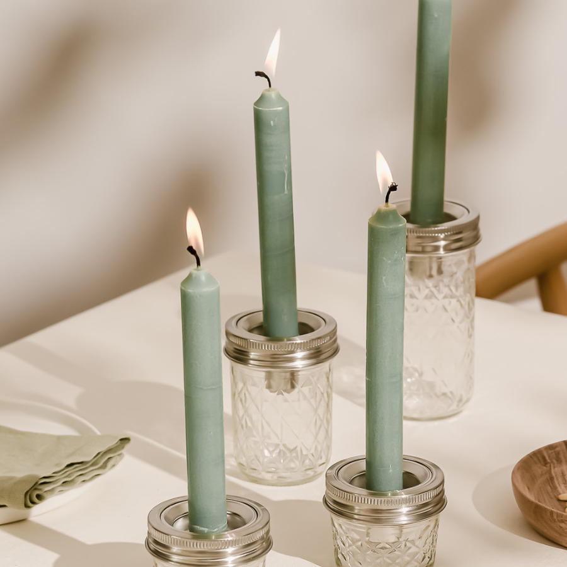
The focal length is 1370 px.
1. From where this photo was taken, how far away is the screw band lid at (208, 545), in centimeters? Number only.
76.9
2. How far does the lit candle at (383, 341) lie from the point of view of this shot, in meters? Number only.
0.817
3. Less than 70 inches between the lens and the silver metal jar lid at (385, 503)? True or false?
true
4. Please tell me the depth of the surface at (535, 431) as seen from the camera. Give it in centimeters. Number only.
109.9
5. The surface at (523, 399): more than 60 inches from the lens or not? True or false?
false
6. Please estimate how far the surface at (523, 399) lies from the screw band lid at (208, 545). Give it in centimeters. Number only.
46.7
